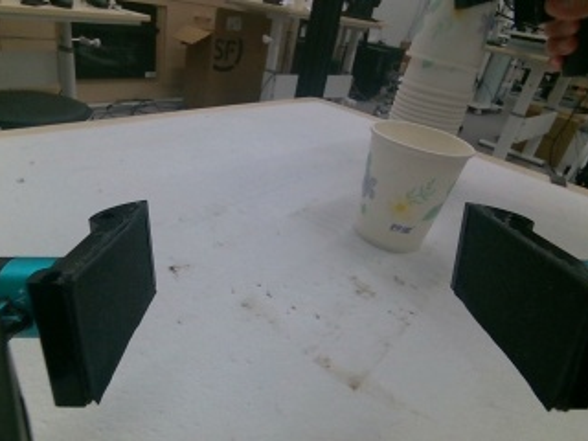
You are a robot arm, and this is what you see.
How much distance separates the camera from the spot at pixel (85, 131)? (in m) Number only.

0.390

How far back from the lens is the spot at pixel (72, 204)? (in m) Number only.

0.272

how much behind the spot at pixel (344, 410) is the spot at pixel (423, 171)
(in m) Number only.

0.088

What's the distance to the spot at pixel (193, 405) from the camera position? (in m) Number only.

0.161

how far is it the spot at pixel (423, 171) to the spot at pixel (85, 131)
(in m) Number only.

0.327

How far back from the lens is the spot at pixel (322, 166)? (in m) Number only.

0.429

